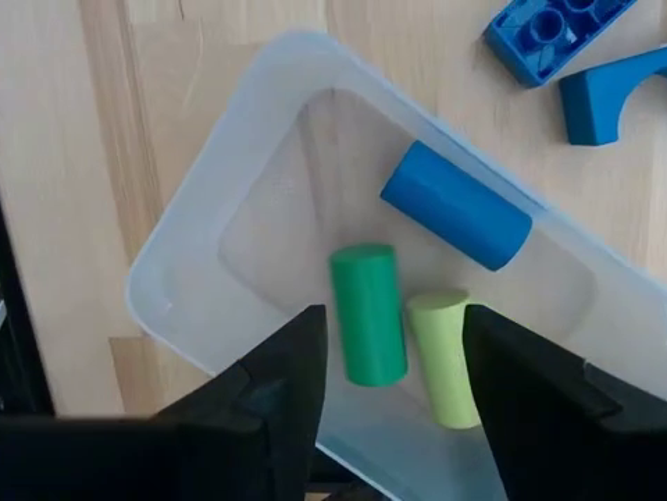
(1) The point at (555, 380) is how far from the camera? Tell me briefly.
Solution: 6.9 cm, roughly.
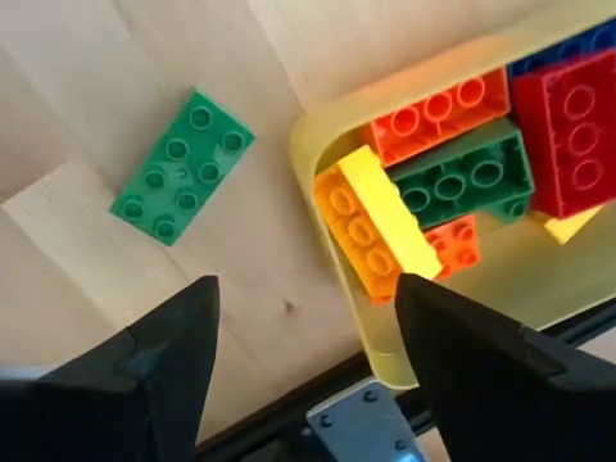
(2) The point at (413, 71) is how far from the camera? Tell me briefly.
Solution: 19.2 cm, roughly.
